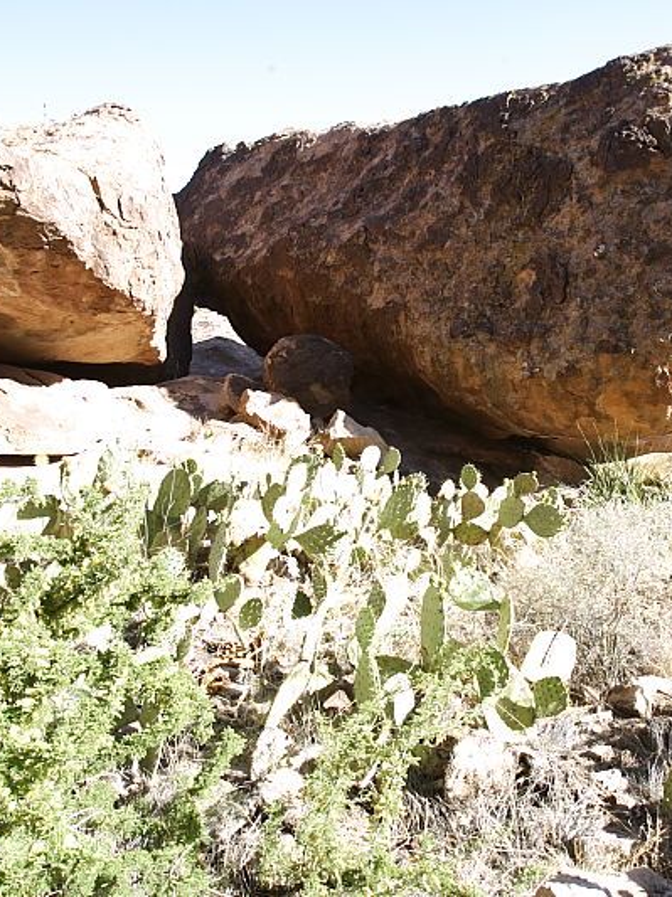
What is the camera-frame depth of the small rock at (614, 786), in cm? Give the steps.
Edge pixels: (604, 769), (625, 809)
Actual size across the line of sight ≈ 12.1 cm
Size in the image = sqrt((625 - 604)^2 + (809 - 769)^2) = 45 px
Focal length ≈ 860 px
Depth = focal length * actual size / size in the image = 860 * 12.1 / 45 = 231.2 cm
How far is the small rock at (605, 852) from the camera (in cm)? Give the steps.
Edge pixels: (572, 848), (635, 850)
Actual size across the line of sight ≈ 15.3 cm
Size in the image = sqrt((635 - 572)^2 + (850 - 848)^2) = 63 px
Depth = focal length * actual size / size in the image = 860 * 15.3 / 63 = 208.9 cm
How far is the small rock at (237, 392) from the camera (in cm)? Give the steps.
Edge pixels: (236, 374), (236, 414)
Actual size across the line of sight ≈ 24.5 cm
Size in the image = 414 - 374 = 40 px
Depth = focal length * actual size / size in the image = 860 * 24.5 / 40 = 526.8 cm
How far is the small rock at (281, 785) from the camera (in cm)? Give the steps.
Edge pixels: (258, 785), (303, 785)
Actual size across the line of sight ≈ 11.4 cm
Size in the image = 303 - 258 = 45 px
Depth = focal length * actual size / size in the image = 860 * 11.4 / 45 = 217.9 cm
